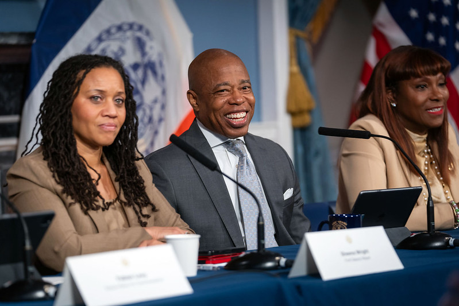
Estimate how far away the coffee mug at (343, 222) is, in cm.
535.5
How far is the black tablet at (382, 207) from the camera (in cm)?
545.1
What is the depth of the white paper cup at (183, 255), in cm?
500.9
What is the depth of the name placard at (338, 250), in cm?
497.4
